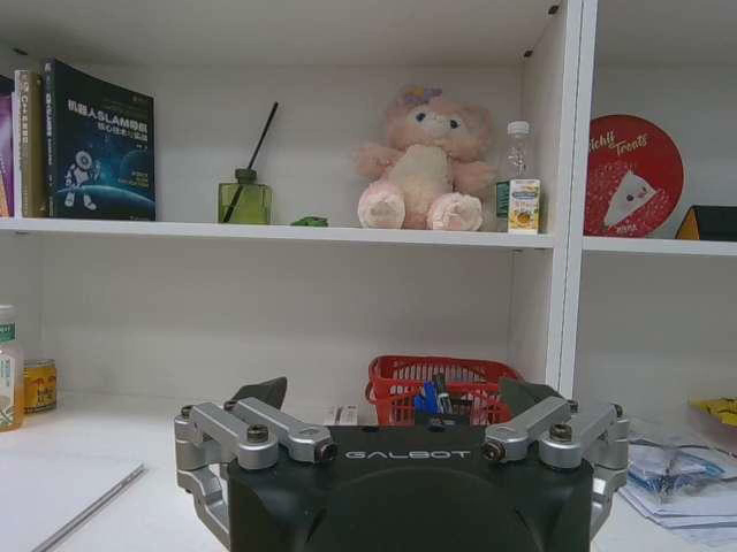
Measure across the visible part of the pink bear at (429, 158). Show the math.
Actual size ≈ 21.9 cm
Opposite edges: (358, 156), (480, 160)
Apparent size = √((480 - 358)² + (160 - 156)²) = 122 px
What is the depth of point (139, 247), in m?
0.916
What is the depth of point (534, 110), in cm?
74.2
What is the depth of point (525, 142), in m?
0.706
